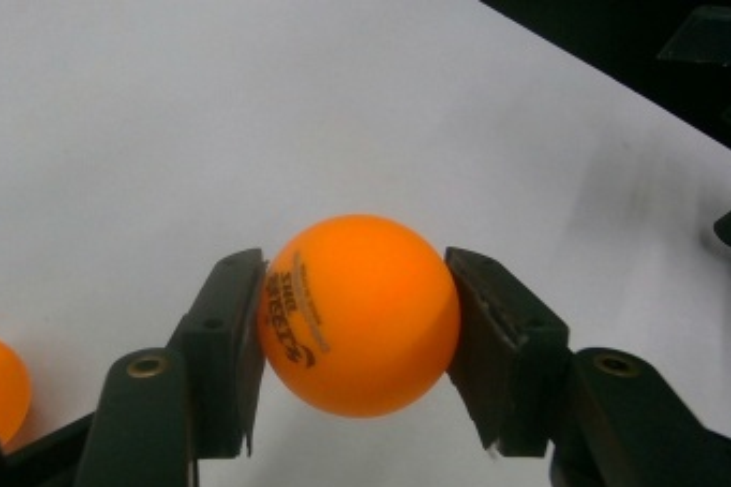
For the orange ball at pixel (x=361, y=303), the width is 0.03m.
In this image, the depth of the orange ball at pixel (x=361, y=303) is roughly 0.07m.
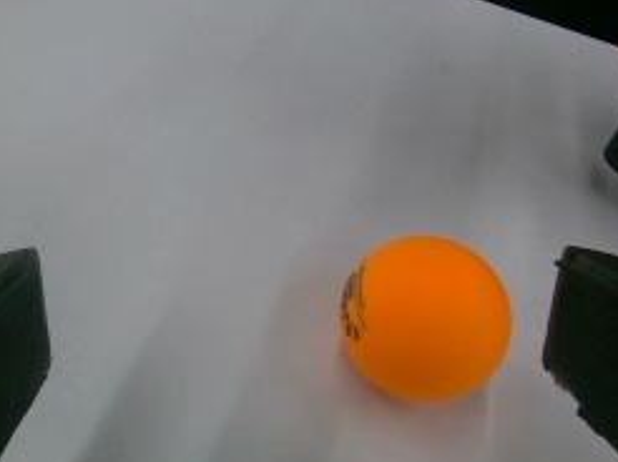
In this image, the depth of the orange ball at pixel (x=425, y=310) is roughly 0.12m.
